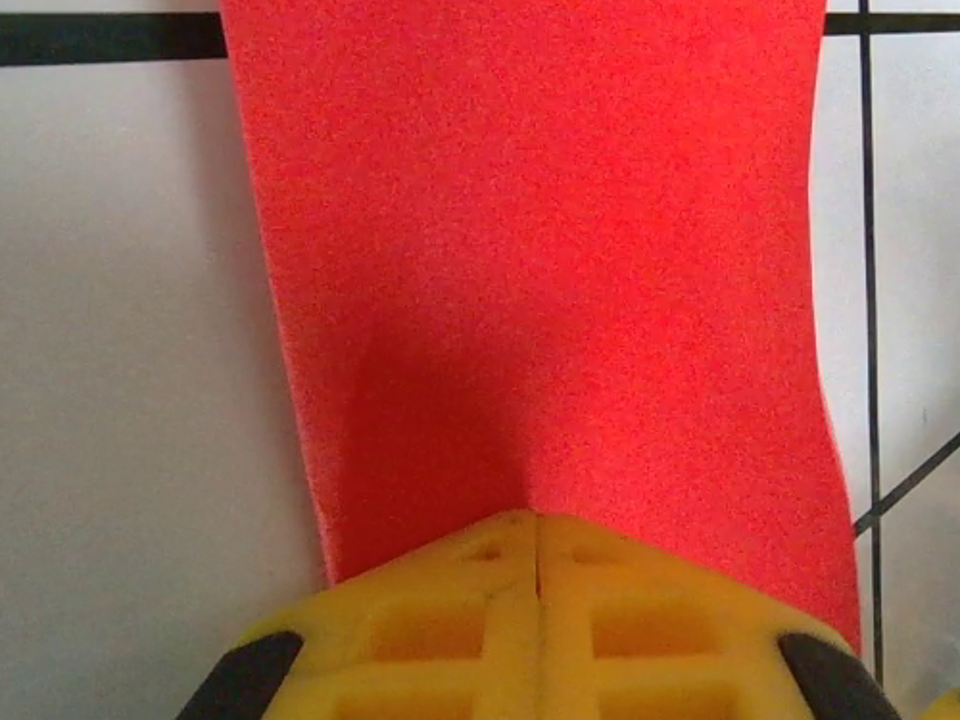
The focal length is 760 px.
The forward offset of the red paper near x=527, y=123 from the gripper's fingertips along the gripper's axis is 0.015 m.
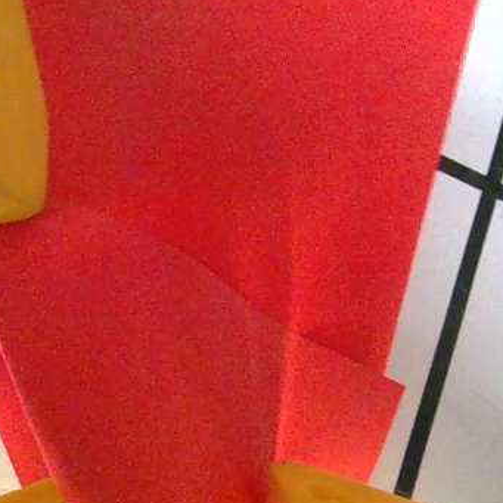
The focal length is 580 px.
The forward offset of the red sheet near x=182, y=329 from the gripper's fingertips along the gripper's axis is 0.015 m.
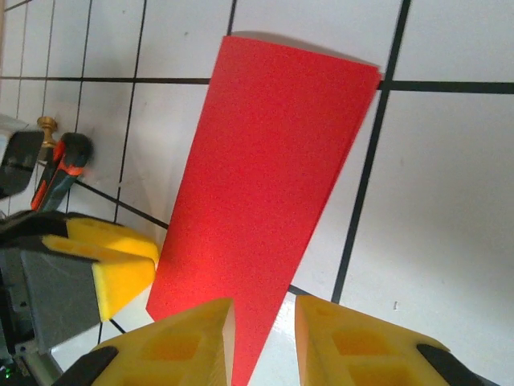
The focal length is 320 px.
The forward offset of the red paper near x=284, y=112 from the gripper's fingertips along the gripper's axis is 0.096 m.
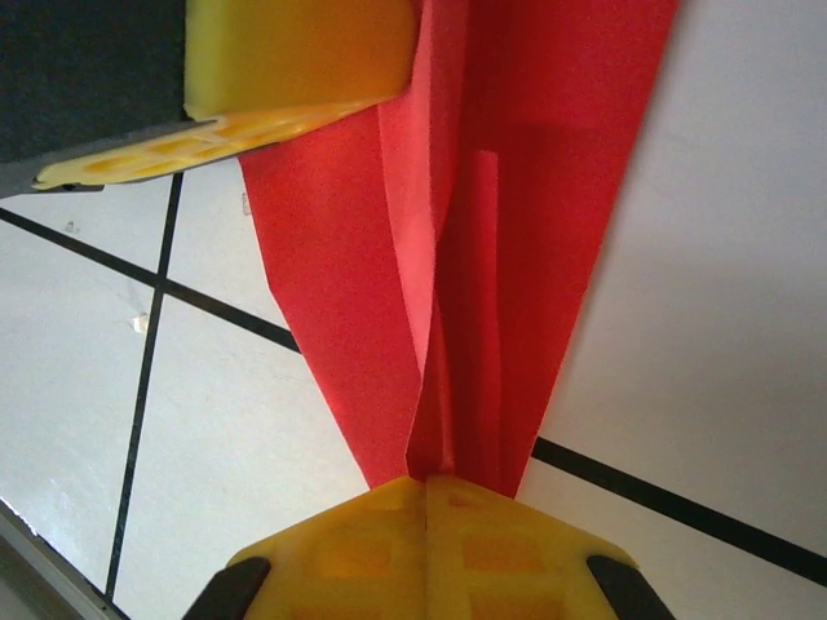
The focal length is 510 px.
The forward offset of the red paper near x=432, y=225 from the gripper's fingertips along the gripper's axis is 0.019 m.
